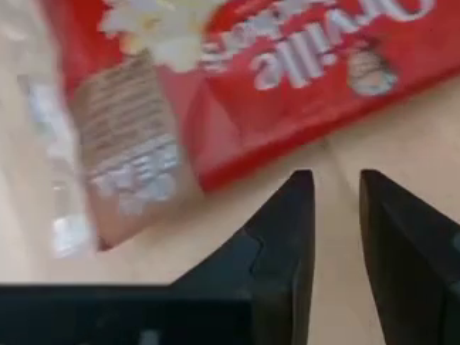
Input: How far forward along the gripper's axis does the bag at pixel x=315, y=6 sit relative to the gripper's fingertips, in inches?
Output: 1.3 inches.
